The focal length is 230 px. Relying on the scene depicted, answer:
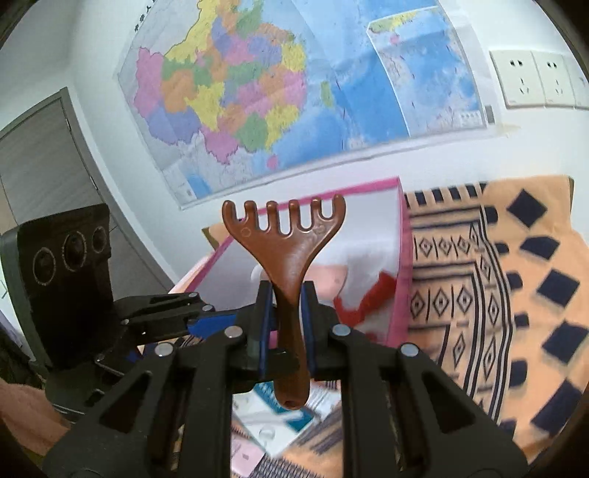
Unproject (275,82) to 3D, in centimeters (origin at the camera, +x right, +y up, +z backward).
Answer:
(-1.7, 26.4, -34.1)

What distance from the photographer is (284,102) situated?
14.17 inches

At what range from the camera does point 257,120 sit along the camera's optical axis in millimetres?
411

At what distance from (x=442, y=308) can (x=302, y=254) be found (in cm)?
21.7

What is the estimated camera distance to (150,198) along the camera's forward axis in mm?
927

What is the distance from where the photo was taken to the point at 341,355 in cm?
7.0

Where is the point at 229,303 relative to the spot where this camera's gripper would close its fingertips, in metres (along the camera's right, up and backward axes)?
(-0.101, -0.093, -0.251)

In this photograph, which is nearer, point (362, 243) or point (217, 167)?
point (362, 243)

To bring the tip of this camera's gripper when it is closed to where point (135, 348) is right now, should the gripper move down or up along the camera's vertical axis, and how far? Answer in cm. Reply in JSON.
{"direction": "down", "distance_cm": 4.2}

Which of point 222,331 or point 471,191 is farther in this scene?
point 471,191

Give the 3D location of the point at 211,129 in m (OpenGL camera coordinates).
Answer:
(-0.178, 0.243, -0.485)

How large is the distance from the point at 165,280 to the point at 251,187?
4.085 feet

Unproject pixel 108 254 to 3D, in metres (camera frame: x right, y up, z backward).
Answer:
(-0.123, -0.017, -0.121)

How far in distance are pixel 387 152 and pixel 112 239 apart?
59.62 inches

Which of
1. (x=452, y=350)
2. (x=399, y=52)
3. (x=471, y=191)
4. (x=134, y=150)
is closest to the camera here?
(x=452, y=350)

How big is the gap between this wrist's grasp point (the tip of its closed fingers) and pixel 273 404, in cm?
16.8

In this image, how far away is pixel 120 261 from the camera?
116.7 cm

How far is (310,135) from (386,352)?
380 millimetres

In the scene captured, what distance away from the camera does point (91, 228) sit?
4.04 inches

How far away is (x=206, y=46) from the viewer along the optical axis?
33.9 centimetres

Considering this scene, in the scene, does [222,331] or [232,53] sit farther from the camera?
[232,53]

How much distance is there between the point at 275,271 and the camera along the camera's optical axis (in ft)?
0.395

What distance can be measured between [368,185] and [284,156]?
195 millimetres

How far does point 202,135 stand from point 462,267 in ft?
1.984

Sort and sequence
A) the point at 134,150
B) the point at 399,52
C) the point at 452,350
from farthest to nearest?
the point at 134,150
the point at 399,52
the point at 452,350

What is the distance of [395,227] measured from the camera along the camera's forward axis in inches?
13.23

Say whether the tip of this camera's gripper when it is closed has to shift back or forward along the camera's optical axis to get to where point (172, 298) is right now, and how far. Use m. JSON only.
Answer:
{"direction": "forward", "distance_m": 0.022}
